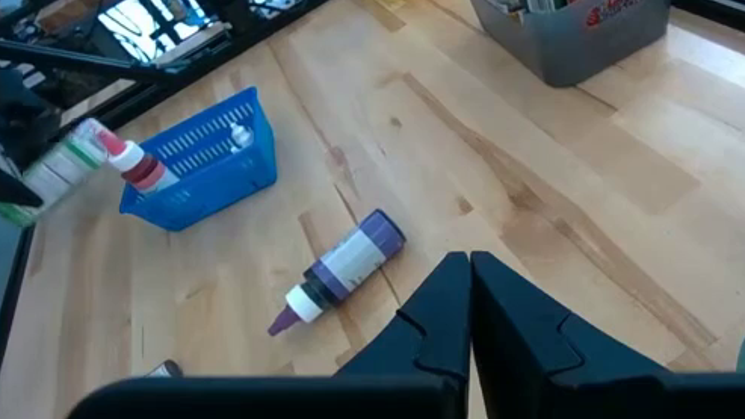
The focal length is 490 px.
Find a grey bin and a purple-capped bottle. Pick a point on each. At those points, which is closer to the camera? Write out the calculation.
Grey bin: at (565, 47), depth ≈ 40.3 cm
Purple-capped bottle: at (370, 244), depth ≈ 36.1 cm
Comparison: 36.1 < 40.3
Closer: purple-capped bottle
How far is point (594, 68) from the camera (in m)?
0.429
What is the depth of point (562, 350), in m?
0.063
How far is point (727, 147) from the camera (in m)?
0.342
